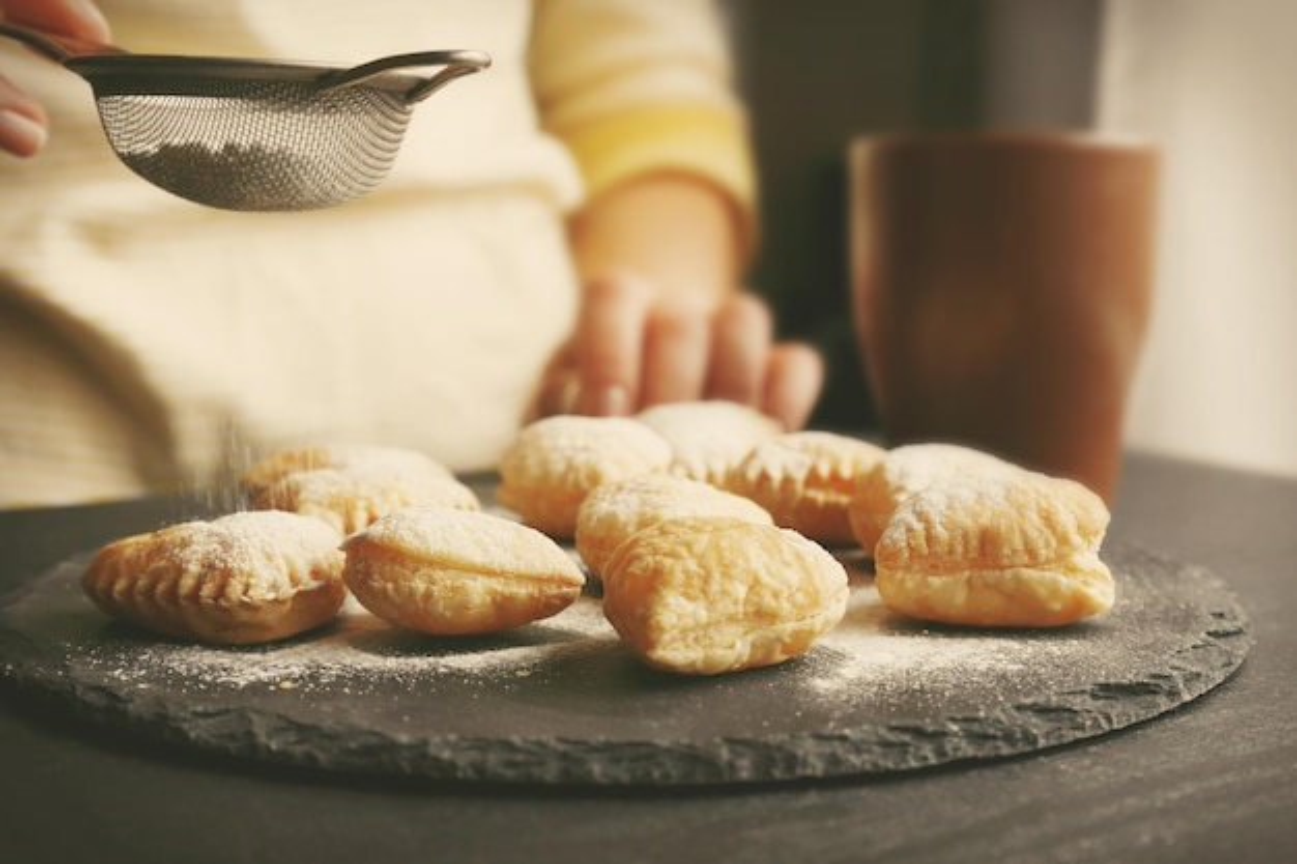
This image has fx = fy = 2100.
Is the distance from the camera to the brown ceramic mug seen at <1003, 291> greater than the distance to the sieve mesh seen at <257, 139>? Yes
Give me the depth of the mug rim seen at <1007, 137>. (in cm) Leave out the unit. 63.3
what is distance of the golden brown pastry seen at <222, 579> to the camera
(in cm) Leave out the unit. 47.1
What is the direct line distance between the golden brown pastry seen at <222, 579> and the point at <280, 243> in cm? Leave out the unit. 33.1
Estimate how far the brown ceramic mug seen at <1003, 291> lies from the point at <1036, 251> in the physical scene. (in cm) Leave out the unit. 1.6
